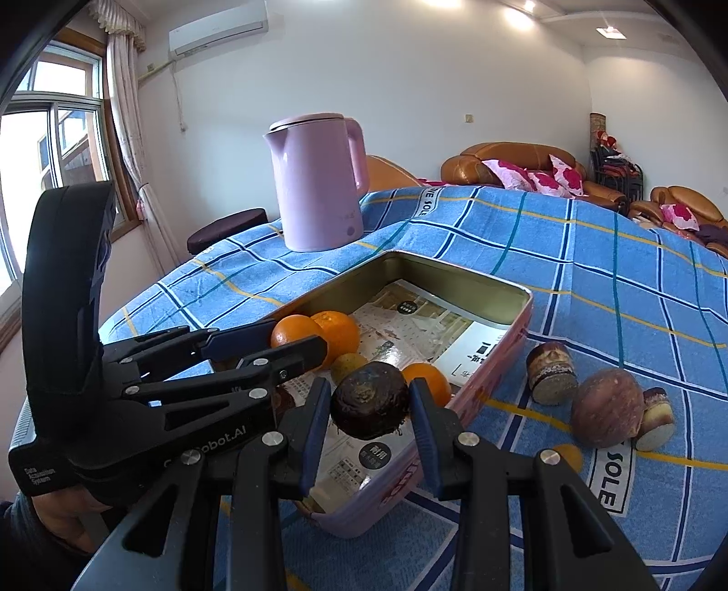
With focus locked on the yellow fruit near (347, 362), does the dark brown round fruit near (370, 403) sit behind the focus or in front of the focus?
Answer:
in front of the focus
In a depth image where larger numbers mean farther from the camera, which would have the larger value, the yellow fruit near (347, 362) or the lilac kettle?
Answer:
the lilac kettle
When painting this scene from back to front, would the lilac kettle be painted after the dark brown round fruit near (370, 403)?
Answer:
no
